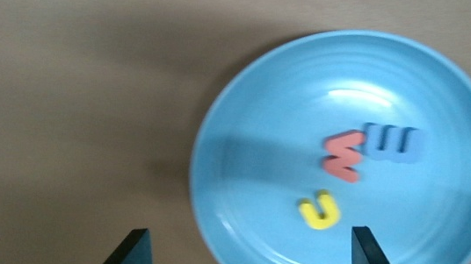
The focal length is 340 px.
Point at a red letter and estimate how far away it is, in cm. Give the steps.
Pixel: (344, 154)
Endpoints: (339, 177), (345, 132)
Apparent size = sqrt((345 - 339)^2 + (177 - 132)^2) = 45 px
Actual size: about 3.2 cm
Depth = focal length * actual size / apparent size = 340 * 3.2 / 45 = 24.2 cm
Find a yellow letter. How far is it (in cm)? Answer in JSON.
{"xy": [320, 210], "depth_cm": 24.2}
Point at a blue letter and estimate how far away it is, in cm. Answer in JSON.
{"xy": [391, 143], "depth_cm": 22.9}
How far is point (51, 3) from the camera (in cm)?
21.8
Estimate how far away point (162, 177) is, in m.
0.242
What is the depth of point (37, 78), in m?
0.228
